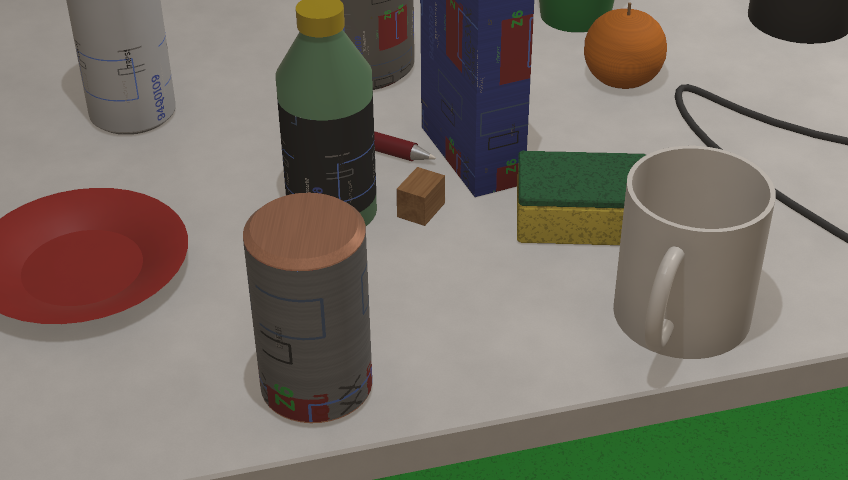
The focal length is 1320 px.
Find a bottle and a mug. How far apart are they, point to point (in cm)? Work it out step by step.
Bottle: pixel (327, 111), depth ≈ 83.6 cm
Mug: pixel (690, 256), depth ≈ 75.4 cm
Difference across the image ≈ 23.1 cm
Depth difference = 83.6 − 75.4 = 8.2 cm
Total distance = √(difference across the image² + depth difference²) = √(23.1² + 8.2²) = 24.5 cm
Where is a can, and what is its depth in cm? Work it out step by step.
Position in the image: (310, 306)
Edge pixels: (302, 193), (312, 422)
Size in the image = √((312 − 302)² + (422 − 193)²) = 229 px
Real size ≈ 13.2 cm
Depth = focal length × real size ÷ size in the image = 1320 × 13.2 ÷ 229 = 76.1 cm
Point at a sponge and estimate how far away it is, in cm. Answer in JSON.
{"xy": [572, 196], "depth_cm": 86.9}
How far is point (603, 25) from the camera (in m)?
1.015
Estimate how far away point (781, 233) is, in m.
0.898
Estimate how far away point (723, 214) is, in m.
0.827
